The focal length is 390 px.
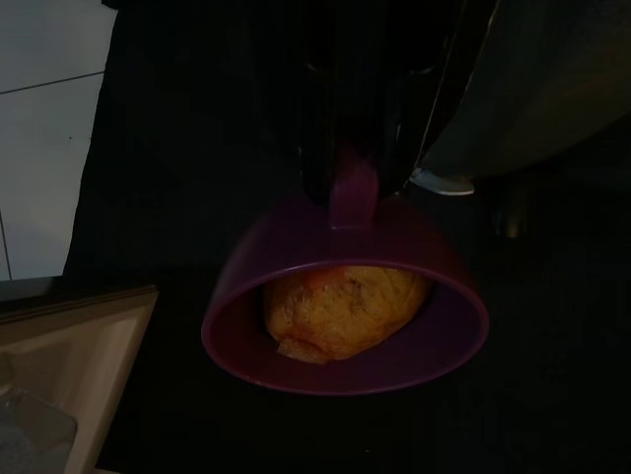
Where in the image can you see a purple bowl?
(236, 326)

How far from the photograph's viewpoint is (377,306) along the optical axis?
0.442ft

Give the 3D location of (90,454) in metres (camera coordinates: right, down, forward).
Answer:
(-0.371, 0.350, 0.631)

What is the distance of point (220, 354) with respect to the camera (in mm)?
146

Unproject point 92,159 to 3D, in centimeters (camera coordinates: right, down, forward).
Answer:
(-40.9, -14.9, 70.7)

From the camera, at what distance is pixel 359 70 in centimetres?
6.6

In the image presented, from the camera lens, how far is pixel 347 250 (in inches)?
3.47

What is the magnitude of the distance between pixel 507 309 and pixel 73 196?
777mm

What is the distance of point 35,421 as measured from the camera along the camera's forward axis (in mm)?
336

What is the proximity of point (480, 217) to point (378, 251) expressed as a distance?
0.600 meters

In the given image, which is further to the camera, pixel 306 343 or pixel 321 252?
pixel 306 343

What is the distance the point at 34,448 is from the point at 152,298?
0.343 meters

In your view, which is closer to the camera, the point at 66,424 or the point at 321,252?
the point at 321,252

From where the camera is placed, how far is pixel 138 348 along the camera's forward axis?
2.135 ft

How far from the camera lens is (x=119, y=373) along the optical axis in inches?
24.26

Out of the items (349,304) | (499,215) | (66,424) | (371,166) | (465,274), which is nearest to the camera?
(371,166)

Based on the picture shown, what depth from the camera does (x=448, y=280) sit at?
3.62 inches

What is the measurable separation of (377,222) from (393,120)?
0.034 m
